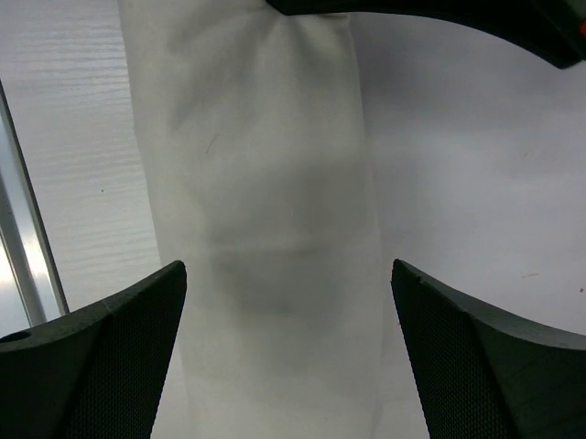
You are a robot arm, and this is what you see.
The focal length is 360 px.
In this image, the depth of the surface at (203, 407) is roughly 24.1 cm.
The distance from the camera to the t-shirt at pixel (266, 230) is 21.6 cm.
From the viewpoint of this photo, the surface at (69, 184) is 19.5 cm away.
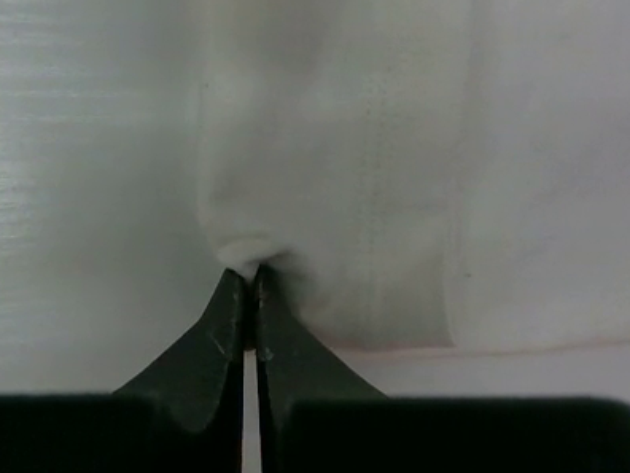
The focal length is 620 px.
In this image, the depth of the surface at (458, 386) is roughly 18.6 cm.
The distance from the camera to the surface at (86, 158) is 13.2 cm.
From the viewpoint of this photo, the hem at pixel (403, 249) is 16.4 cm away.
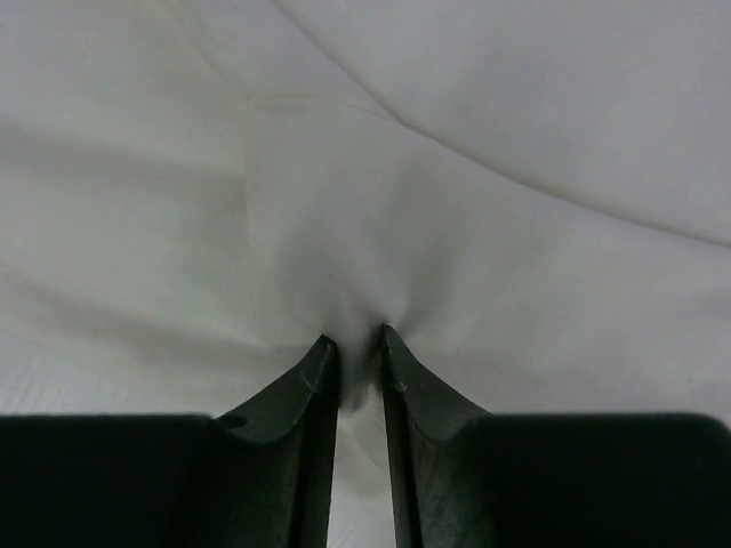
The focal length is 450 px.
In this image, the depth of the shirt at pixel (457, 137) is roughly 14.0 cm.
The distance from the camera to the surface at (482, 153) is 14.3 cm.
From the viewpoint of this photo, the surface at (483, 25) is 13.2 cm away.
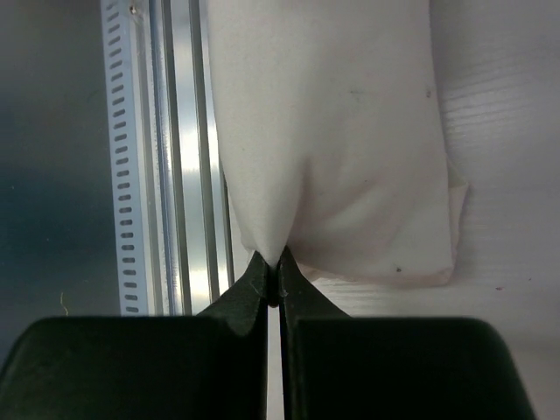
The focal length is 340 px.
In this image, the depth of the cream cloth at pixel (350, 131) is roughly 16.8 cm.
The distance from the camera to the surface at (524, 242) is 15.7 cm.
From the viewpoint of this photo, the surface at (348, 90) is 16.7 cm away.
